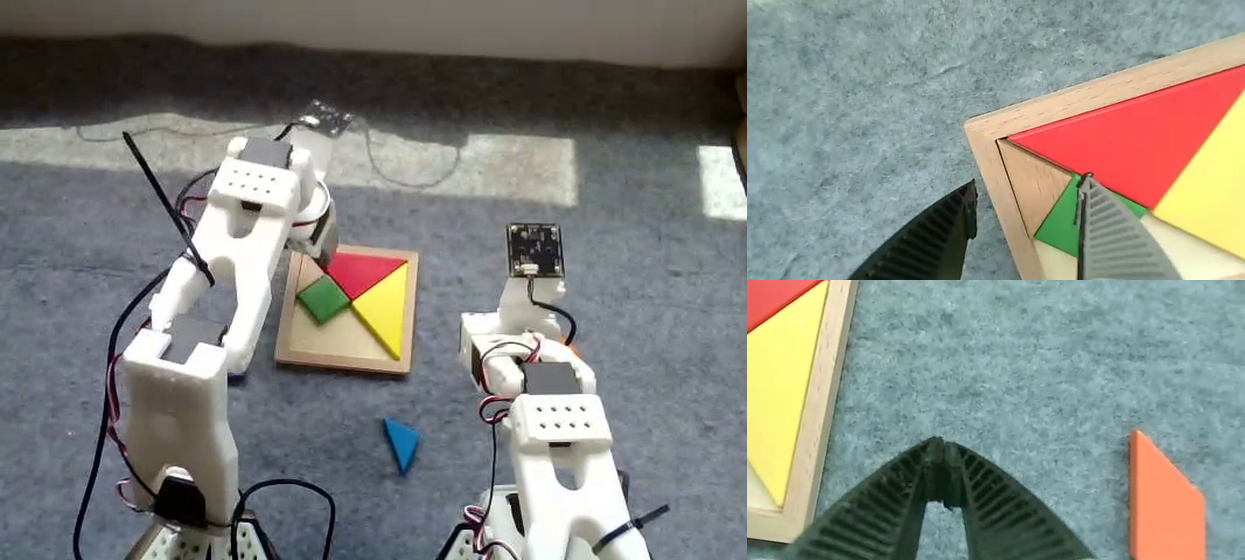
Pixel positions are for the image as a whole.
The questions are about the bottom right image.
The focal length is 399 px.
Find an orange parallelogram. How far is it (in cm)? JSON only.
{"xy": [1167, 511], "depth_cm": 14.9}
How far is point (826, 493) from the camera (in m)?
0.164
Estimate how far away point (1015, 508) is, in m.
0.095
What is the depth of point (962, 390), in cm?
17.0
